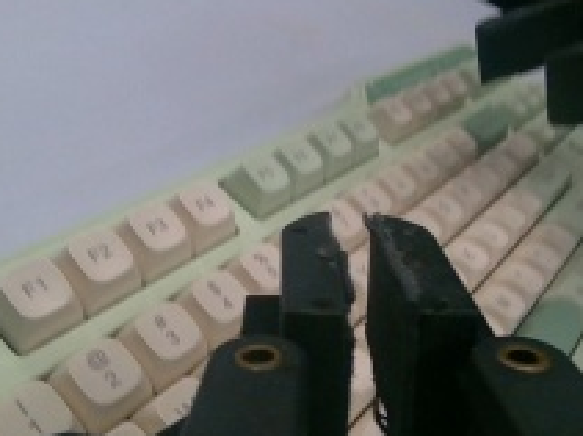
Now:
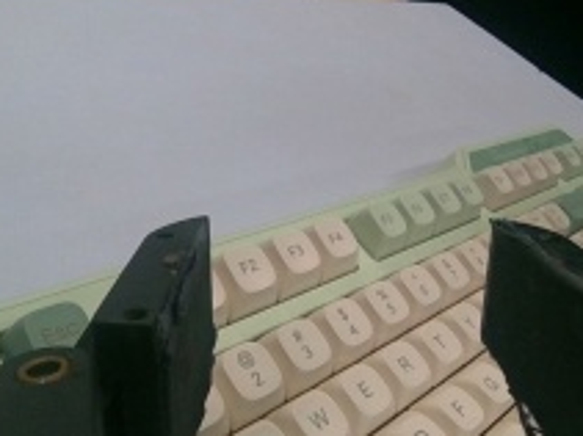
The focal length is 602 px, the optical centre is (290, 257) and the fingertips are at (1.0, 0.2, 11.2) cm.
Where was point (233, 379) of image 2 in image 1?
[81, 384]
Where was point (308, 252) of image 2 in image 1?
[171, 226]
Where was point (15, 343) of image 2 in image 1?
out of view
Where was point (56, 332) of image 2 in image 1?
out of view
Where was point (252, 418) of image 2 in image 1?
[112, 422]
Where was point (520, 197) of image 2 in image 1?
[423, 124]
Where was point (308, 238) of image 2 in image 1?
[170, 210]
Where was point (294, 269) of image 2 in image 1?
[155, 247]
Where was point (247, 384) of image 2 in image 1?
[99, 388]
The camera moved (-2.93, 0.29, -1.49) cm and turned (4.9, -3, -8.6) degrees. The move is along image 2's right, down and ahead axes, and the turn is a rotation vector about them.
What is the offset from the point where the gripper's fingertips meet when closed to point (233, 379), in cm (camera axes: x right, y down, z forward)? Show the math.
In image 1: (81, 384)
Lens distortion: small
Corrected for the turn = (81, 384) rotated by (-4.9, 3, 8.6) degrees = (92, 405)
Parallax in x = 92 - 233 = -141 px
Pixels from centre = 92 - 290 = -198 px
Depth = (focal length * move right - pixels from centre * move ahead) / parallax = (602 * (-2.93) - (-198) * (-1.49)) / (-141) = (-1763.86 - 295.02) / (-141) = -2058.88 / (-141) = 14.6 cm
Right of the camera = (x - centre x) * depth / focal length = (233 - 290) * 14.6 / 602 = -1.4 cm
Down from the camera = (y - centre y) * depth / focal length = (379 - 257) * 14.6 / 602 = 3.0 cm
Offset = (right, down, depth) - fingertips = (-1.4, 3.0, 14.6) - (1.0, 0.2, 11.2) = (-2.4, 2.8, 3.4) cm
Between the fingers? no
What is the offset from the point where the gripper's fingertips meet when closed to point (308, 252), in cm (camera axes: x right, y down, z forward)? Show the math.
In image 1: (171, 226)
Lens distortion: small
Corrected for the turn = (171, 226) rotated by (-4.9, 3, 8.6) degrees = (206, 262)
Parallax in x = 206 - 308 = -102 px
Pixels from centre = 206 - 290 = -84 px
Depth = (focal length * move right - pixels from centre * move ahead) / parallax = (602 * (-2.93) - (-84) * (-1.49)) / (-102) = (-1763.86 - 125.16) / (-102) = -1889.02 / (-102) = 18.5 cm
Right of the camera = (x - centre x) * depth / focal length = (308 - 290) * 18.5 / 602 = 0.6 cm
Down from the camera = (y - centre y) * depth / focal length = (252 - 257) * 18.5 / 602 = -0.2 cm
Offset = (right, down, depth) - fingertips = (0.6, -0.2, 18.5) - (1.0, 0.2, 11.2) = (-0.4, -0.4, 7.3) cm
Between the fingers? no
